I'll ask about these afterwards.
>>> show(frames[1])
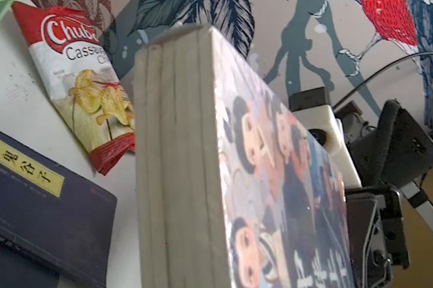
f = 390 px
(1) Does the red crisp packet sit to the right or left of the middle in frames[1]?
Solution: left
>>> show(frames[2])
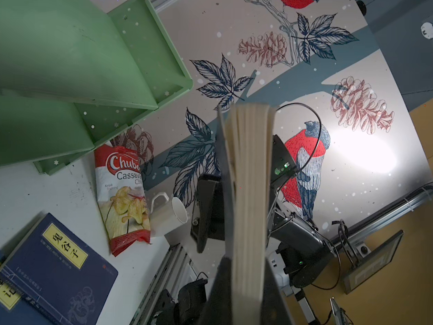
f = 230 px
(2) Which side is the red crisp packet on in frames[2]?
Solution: left
